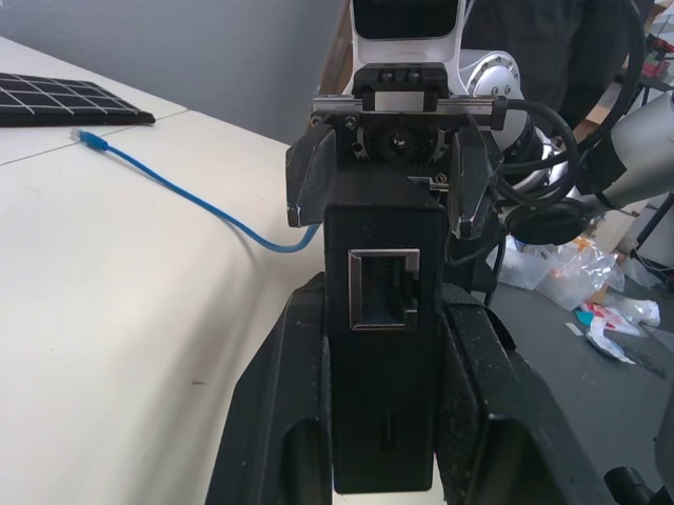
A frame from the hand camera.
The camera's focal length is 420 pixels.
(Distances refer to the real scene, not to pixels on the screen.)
The vector from point (339, 132) to point (334, 258) has a length of 4 inches.
Of point (334, 258) and point (283, 65), the lower depth value goes to point (334, 258).
The z-distance from the camera to the box @ (381, 422) is 3 inches.
The camera sees point (425, 403) at a depth of 3 inches.
Comparing point (115, 180) and point (339, 132), the smaller distance from the camera belongs to point (339, 132).
